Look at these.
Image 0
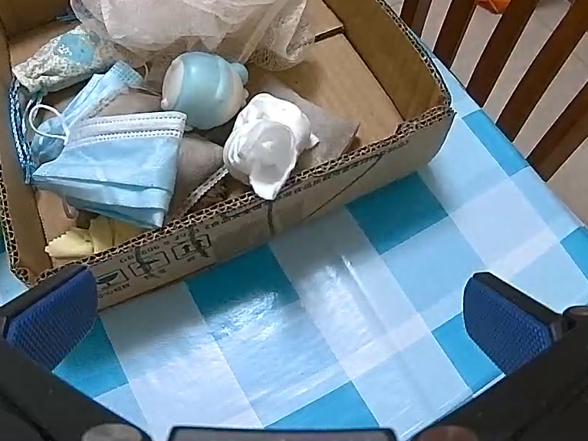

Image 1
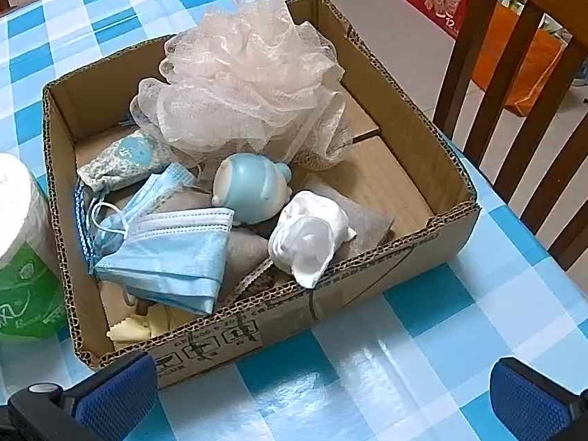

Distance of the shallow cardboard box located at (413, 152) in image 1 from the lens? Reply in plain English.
From the lens, the shallow cardboard box located at (413, 152) in image 1 is about 14.5 in away.
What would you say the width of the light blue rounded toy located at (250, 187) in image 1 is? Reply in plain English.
The breadth of the light blue rounded toy located at (250, 187) in image 1 is about 1.9 in.
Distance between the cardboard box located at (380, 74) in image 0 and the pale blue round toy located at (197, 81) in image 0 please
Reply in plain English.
distance from the cardboard box located at (380, 74) in image 0 to the pale blue round toy located at (197, 81) in image 0 is roughly 5.1 in
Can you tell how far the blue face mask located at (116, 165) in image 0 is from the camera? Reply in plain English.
The camera's distance to the blue face mask located at (116, 165) in image 0 comes out to 10.8 in.
